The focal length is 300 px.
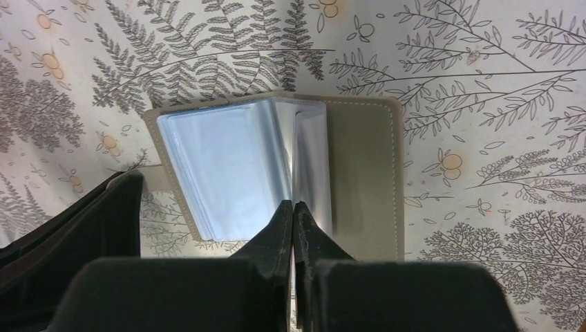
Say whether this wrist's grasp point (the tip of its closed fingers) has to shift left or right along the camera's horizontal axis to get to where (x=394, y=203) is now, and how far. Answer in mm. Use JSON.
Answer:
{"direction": "right", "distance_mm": 63}

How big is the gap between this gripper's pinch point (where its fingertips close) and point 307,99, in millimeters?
61

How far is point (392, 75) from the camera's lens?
15.1 centimetres

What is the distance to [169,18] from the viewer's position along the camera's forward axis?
0.530 ft

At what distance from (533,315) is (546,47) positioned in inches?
7.13

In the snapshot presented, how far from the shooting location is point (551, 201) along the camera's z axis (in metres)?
0.165

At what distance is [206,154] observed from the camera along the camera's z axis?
0.185 meters

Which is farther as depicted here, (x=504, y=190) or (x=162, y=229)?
(x=162, y=229)

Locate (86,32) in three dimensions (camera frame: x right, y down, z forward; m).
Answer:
(-0.125, -0.081, 0.176)

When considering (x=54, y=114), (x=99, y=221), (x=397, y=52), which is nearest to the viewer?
(x=397, y=52)

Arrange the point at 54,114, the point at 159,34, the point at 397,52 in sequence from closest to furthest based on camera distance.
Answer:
the point at 397,52
the point at 159,34
the point at 54,114

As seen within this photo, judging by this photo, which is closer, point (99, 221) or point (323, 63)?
point (323, 63)

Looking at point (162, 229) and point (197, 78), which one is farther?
point (162, 229)

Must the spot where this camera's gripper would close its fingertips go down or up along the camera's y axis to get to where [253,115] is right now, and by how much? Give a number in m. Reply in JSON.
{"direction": "up", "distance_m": 0.049}

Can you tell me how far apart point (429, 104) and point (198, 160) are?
138 millimetres

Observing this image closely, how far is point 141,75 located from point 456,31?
0.175 meters

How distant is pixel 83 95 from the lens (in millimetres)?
198

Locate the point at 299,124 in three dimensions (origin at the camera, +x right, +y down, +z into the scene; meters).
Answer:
(0.002, -0.024, 0.162)

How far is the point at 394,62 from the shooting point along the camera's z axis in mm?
148

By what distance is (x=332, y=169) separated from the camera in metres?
0.184

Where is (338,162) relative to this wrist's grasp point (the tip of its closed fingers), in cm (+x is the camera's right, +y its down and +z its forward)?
(2.7, -2.2, 3.1)

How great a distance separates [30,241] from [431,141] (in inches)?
9.53

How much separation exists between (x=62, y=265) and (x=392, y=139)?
206 millimetres

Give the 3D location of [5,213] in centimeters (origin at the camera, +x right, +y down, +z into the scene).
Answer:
(-28.0, 4.2, 28.5)

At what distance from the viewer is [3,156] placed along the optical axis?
0.245 meters

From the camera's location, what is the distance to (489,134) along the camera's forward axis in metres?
0.155

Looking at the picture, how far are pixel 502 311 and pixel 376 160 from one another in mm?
149
